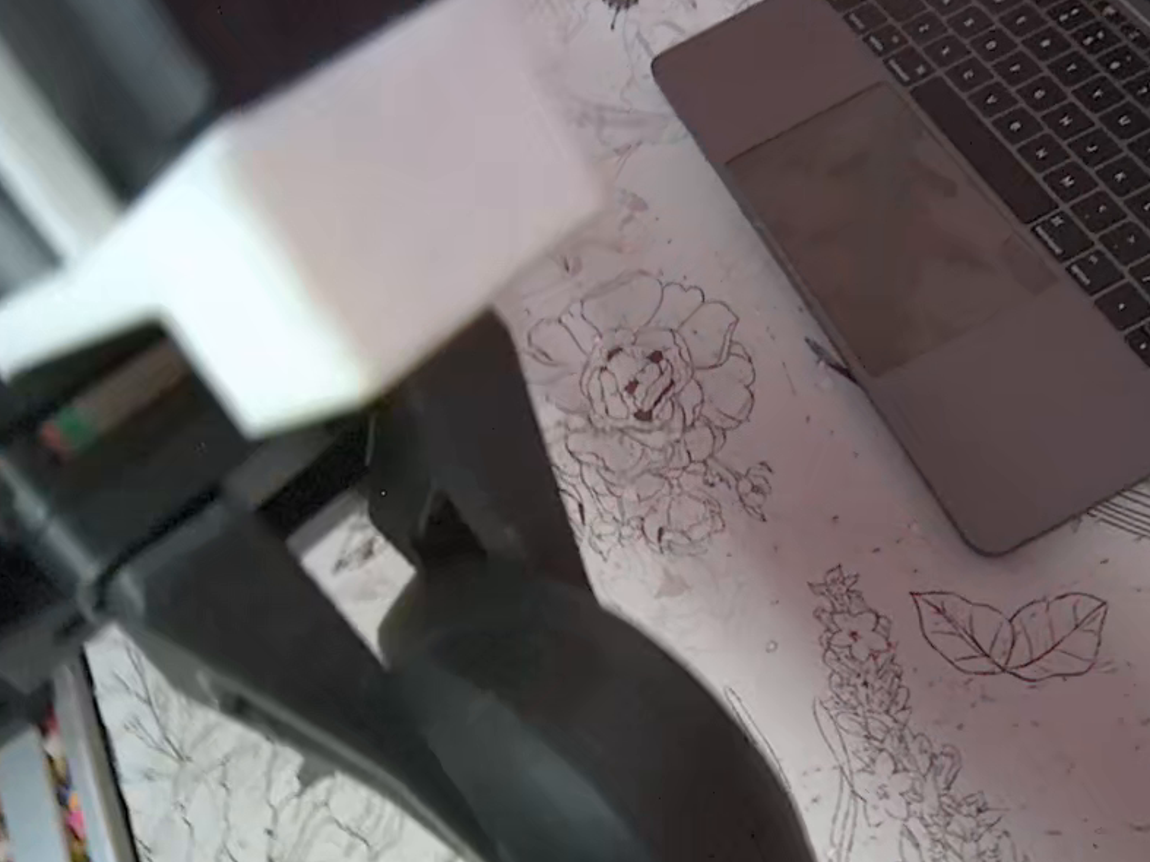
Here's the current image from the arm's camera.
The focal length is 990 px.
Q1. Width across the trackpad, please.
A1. 8.8 centimeters

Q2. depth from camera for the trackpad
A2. 42.1 centimeters

